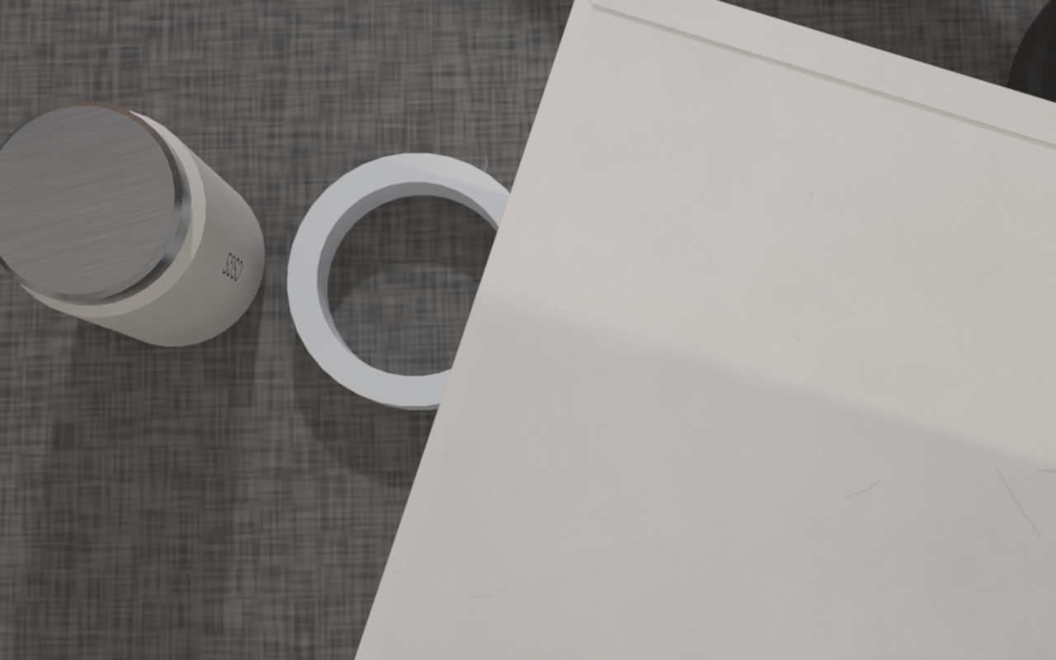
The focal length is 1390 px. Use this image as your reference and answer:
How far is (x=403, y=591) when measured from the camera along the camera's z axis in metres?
0.268

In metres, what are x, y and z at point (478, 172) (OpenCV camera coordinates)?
(-0.019, -0.061, 0.539)

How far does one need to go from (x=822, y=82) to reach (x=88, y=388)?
37.3cm

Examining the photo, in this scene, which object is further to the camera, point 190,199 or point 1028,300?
point 190,199

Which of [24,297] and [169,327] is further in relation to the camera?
[24,297]

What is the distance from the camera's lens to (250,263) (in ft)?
1.749

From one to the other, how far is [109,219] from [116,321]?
0.142ft

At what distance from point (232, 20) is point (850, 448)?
387 mm

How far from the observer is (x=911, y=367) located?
270 millimetres

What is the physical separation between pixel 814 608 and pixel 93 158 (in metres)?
0.288

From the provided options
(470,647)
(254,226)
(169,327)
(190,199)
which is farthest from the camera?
(254,226)

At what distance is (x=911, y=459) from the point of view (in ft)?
0.880

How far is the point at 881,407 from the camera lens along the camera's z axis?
0.270 meters

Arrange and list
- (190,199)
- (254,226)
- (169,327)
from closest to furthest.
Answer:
(190,199)
(169,327)
(254,226)

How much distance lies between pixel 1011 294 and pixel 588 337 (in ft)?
0.273

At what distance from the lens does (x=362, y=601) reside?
1.786 ft

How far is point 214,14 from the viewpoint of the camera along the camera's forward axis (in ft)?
1.885

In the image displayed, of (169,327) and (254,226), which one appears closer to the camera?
(169,327)

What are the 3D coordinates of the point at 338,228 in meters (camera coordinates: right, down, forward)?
(-0.075, -0.040, 0.547)

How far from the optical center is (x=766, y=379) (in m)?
0.271

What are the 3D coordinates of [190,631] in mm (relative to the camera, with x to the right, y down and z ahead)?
(-132, 118, 545)

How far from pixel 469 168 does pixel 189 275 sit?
0.406 ft

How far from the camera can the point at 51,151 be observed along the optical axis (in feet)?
1.470
